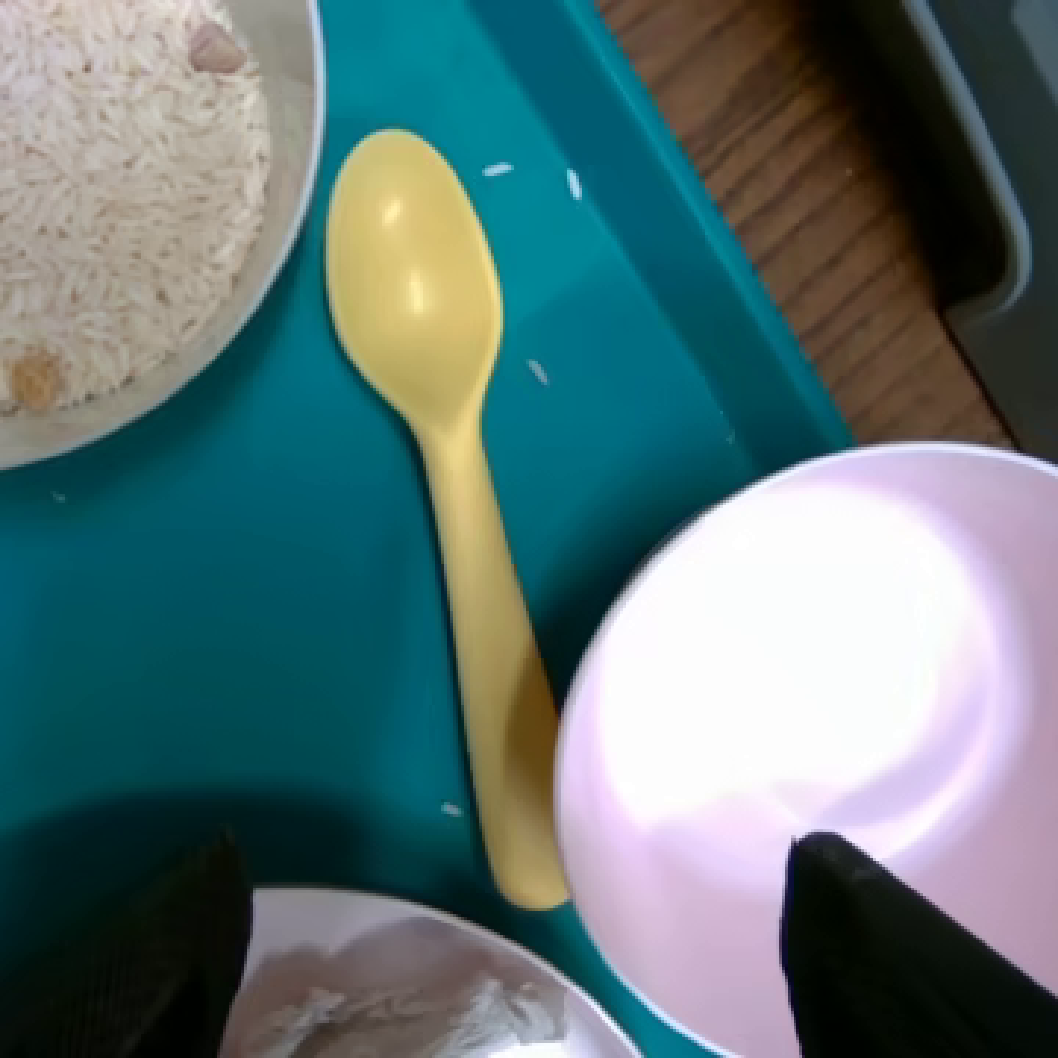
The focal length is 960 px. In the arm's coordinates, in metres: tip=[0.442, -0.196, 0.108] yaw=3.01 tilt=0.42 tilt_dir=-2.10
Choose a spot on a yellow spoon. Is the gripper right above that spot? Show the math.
Yellow spoon: pixel (415, 298)
Going straight down, the gripper lands at: (427, 652)
Error right in the picture ≈ -0.003 m
Error up in the picture ≈ 0.072 m
Picture right, in the arm's axes = (cos(yaw), sin(yaw)) = (cos(3.01), sin(3.01)) = (-0.991, 0.131)
Picture up, in the arm's axes = (-sin(yaw), cos(yaw)) = (-0.131, -0.991)
Move = error right × picture right + error up × picture up = -0.003 × (-0.991, 0.131) + 0.072 × (-0.131, -0.991) = (-0.006, -0.072) m
Goal = tip + move = (0.442, -0.196) + (-0.006, -0.072) = (0.436, -0.268) m
Distance to move = √((-0.006)² + (-0.072)²) = 0.072 m
Lined up (within 0.02 m)? 0.072 ≥ 0.02, so no
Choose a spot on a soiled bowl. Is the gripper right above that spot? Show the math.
Soiled bowl: pixel (906, 662)
Going straight down, the gripper lands at: (427, 652)
Error right in the picture ≈ 0.100 m
Error up in the picture ≈ -0.001 m
Picture right, in the arm's axes = (cos(yaw), sin(yaw)) = (cos(3.01), sin(3.01)) = (-0.991, 0.131)
Picture up, in the arm's axes = (-sin(yaw), cos(yaw)) = (-0.131, -0.991)
Move = error right × picture right + error up × picture up = 0.100 × (-0.991, 0.131) + (-0.001) × (-0.131, -0.991) = (-0.099, 0.014) m
Goal = tip + move = (0.442, -0.196) + (-0.099, 0.014) = (0.343, -0.182) m
Distance to move = √((-0.099)² + 0.014²) = 0.100 m
Lined up (within 0.02 m)? 0.100 ≥ 0.02, so no
